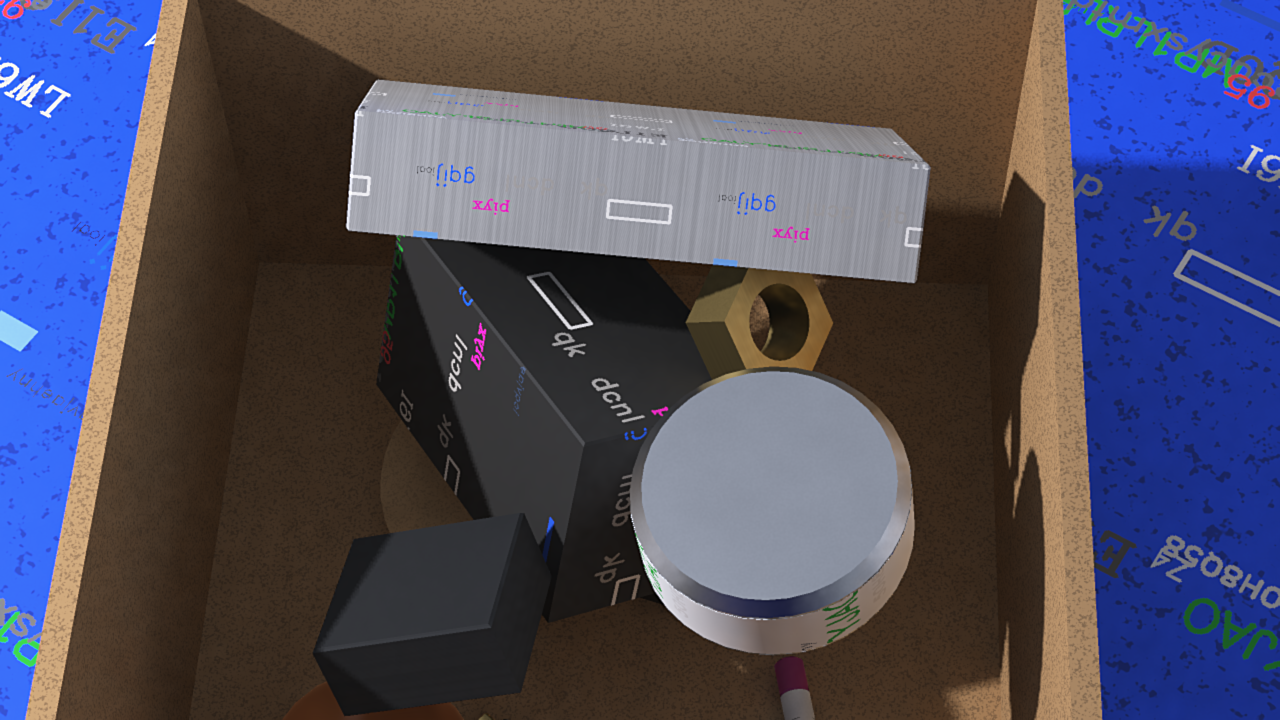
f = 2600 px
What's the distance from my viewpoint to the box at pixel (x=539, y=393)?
Roughly 82.0 centimetres.
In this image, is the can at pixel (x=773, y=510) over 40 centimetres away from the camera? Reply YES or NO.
YES
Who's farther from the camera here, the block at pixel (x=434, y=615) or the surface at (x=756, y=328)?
The surface at (x=756, y=328) is the farther one.
